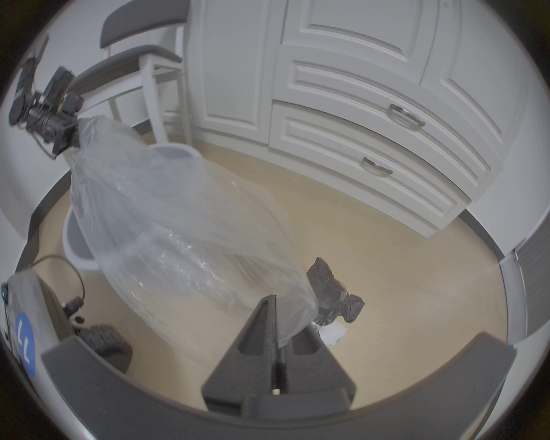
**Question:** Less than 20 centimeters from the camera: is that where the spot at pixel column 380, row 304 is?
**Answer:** no

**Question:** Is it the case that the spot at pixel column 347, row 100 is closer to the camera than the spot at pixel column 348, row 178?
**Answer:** yes

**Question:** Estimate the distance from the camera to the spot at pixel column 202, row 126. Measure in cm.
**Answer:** 61.9 centimeters

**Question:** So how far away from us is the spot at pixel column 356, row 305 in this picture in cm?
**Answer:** 17.0 centimeters

